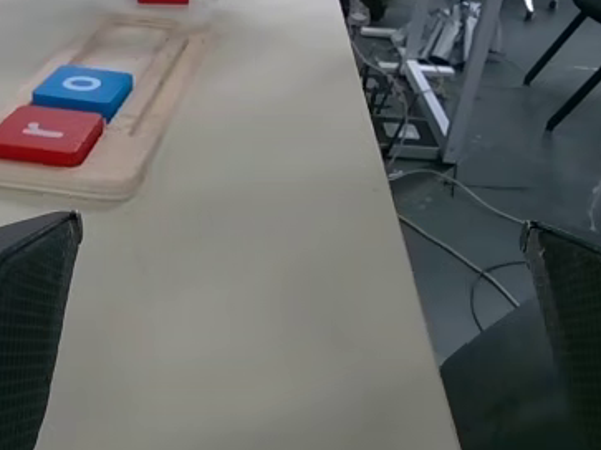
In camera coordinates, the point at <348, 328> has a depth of 16 cm.
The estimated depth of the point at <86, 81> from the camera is 24 cm.
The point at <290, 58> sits 32 cm from the camera.
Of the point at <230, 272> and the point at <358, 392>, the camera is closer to the point at <358, 392>.
